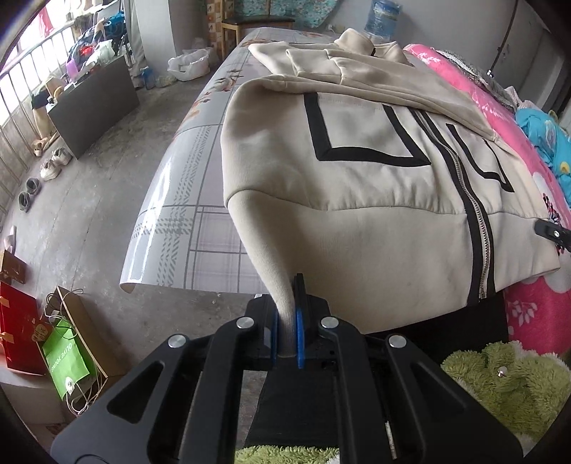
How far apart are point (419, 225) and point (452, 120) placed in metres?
0.283

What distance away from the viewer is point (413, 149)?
196 mm

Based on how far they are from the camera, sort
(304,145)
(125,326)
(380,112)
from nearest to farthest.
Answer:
(304,145), (380,112), (125,326)

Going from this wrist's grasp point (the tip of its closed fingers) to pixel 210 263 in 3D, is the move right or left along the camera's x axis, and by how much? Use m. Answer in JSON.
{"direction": "left", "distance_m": 0.049}

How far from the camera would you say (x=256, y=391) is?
475 millimetres

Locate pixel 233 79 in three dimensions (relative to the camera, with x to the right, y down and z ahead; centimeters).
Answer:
(-7.7, -21.2, 25.5)

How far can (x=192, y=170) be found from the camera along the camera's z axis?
16.9cm

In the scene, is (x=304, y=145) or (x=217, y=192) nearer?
(x=217, y=192)

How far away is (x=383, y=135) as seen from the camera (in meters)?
0.203

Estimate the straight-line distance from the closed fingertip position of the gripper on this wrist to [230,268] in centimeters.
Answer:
3.7

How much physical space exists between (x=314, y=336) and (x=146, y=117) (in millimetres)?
1388

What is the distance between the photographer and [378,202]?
0.151 m

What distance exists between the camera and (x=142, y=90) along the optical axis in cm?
115.6

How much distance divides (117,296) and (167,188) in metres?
0.650

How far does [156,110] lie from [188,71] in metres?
0.409

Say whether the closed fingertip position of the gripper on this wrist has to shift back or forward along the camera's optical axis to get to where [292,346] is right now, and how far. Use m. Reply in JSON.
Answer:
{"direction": "back", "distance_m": 0.045}

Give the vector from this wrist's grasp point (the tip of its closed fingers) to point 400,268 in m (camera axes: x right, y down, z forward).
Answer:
(0.078, -0.007, 0.005)

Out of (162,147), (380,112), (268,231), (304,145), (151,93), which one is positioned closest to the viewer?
(268,231)

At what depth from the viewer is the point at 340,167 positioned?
170mm

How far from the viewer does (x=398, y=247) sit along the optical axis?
0.459ft

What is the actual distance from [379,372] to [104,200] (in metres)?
1.051

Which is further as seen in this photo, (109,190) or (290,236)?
(109,190)

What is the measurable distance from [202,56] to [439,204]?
1.711 m

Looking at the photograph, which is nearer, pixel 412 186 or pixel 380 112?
pixel 412 186

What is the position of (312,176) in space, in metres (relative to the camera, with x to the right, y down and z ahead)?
(0.019, -0.039, 0.163)

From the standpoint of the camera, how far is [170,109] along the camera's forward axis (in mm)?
998

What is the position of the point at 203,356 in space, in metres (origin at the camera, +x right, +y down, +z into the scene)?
(-0.030, 0.046, 0.065)
